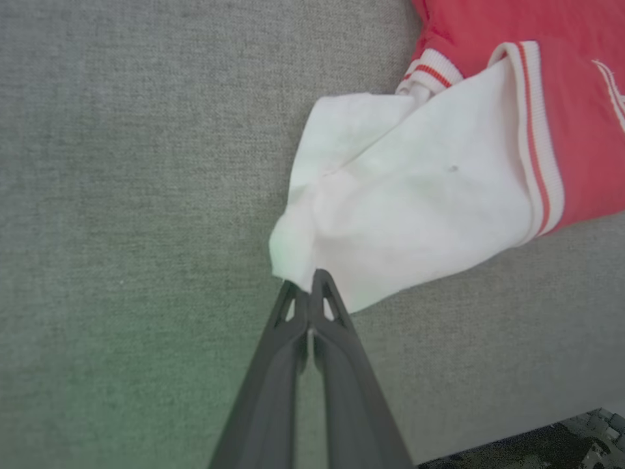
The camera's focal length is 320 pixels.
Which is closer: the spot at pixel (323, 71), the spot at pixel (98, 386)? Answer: The spot at pixel (98, 386).
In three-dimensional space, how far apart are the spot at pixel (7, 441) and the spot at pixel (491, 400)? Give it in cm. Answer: 20.6 centimetres.
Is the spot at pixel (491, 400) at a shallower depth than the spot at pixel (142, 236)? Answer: No.
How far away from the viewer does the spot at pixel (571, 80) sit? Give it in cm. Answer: 16.1 centimetres.
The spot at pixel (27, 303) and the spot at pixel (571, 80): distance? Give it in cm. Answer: 26.6 centimetres.
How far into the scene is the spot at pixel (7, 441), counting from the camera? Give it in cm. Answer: 11.0 centimetres.
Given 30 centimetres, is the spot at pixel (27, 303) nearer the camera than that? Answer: Yes.
